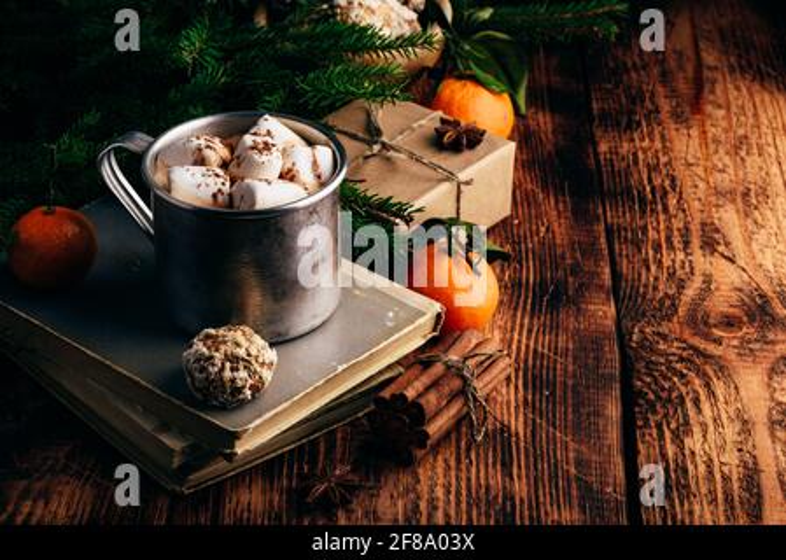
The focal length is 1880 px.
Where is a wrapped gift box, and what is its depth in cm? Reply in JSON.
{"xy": [421, 175], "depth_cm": 95.2}
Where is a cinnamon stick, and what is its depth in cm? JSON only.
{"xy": [461, 403], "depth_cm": 85.1}
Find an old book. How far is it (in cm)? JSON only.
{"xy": [175, 447], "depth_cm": 80.7}
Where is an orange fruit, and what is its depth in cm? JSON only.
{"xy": [456, 286], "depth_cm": 89.7}
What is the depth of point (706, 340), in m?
0.911
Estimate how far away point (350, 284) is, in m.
0.878
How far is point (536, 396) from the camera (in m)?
0.872
